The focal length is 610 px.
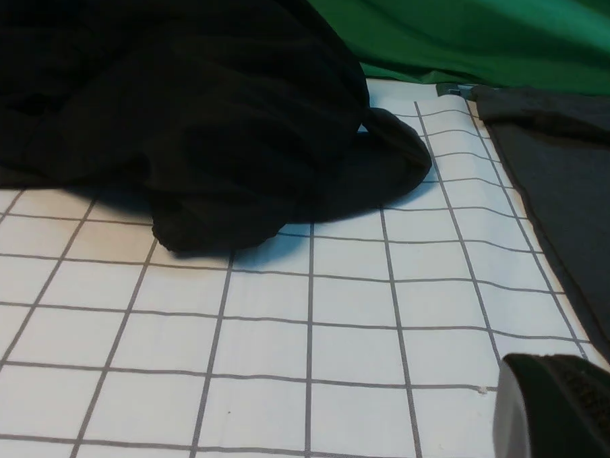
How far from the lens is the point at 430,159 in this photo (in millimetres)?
442

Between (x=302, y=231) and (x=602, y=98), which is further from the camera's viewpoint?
(x=602, y=98)

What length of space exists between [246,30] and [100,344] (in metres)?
0.208

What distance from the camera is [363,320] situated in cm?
32.4

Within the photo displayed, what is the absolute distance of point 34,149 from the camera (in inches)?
15.52

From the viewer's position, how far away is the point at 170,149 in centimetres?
31.1

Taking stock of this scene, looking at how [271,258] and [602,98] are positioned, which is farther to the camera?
[602,98]

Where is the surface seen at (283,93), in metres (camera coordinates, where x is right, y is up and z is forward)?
(-0.012, 0.079, 0.356)

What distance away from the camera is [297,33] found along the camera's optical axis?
1.296 feet

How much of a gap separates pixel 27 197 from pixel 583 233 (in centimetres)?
36.4

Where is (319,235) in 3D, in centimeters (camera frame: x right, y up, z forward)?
(0.9, -0.4, 38.5)

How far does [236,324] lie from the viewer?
0.316m

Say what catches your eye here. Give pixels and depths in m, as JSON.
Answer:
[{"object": "tablecloth", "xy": [262, 340], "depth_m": 0.307}]

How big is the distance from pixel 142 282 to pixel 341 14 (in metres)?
0.356

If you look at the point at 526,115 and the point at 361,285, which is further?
the point at 526,115

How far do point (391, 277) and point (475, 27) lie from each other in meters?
0.331

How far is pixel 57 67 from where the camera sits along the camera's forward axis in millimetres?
409

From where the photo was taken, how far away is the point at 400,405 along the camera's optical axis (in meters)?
0.278
